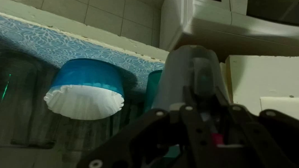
Q1. depth from camera for the blue tub at x=88, y=72
I need it in centimeters. Number only.
A1. 30.4

Q2. Does the blue tub at x=88, y=72 have a width larger than 7 centimetres? Return a boolean.
A2. True

